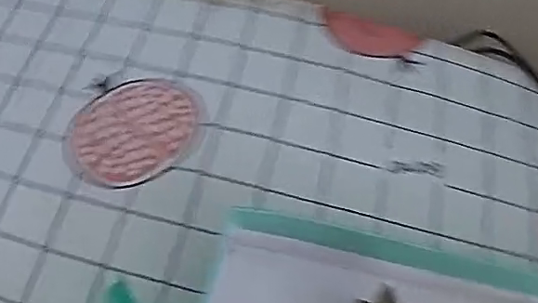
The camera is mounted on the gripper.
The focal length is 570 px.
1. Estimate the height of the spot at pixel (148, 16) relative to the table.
0.0 cm
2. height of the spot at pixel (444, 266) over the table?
2.2 cm
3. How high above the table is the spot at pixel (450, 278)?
1.6 cm
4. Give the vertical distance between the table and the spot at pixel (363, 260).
1.7 cm
